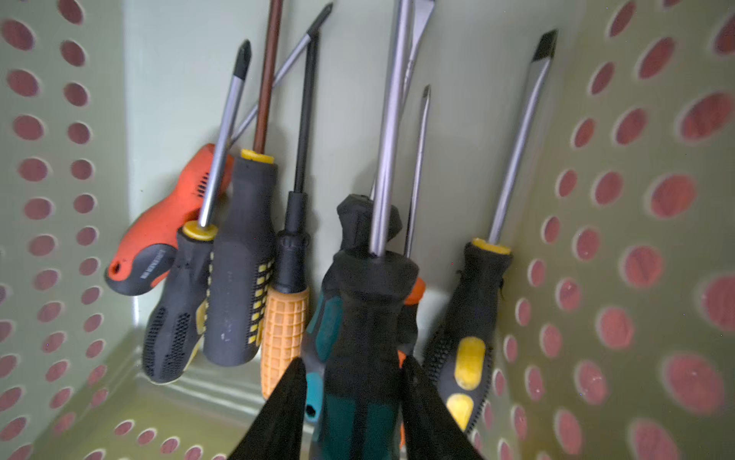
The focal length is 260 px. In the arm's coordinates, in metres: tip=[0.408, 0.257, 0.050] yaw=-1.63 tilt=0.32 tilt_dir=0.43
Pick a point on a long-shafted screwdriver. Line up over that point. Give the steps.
Long-shafted screwdriver: pixel (287, 309)
Going straight down, the gripper lands at: (359, 374)
Offset right in the image: about -0.037 m
Offset up in the image: about 0.011 m
Image right, in the arm's axes = (cos(yaw), sin(yaw)) = (cos(-1.63), sin(-1.63)) = (-0.059, -0.998)
Image up, in the arm's axes = (-sin(yaw), cos(yaw)) = (0.998, -0.059)
Move = offset right * image right + offset up * image up = -0.037 * (-0.059, -0.998) + 0.011 * (0.998, -0.059) = (0.013, 0.036) m
Goal = tip + move = (0.408, 0.257) + (0.013, 0.036) = (0.421, 0.293) m
Distance to move = sqrt(0.013^2 + 0.036^2) = 0.038 m
Lined up before the move (within 0.02 m)? 0.038 >= 0.02, so no
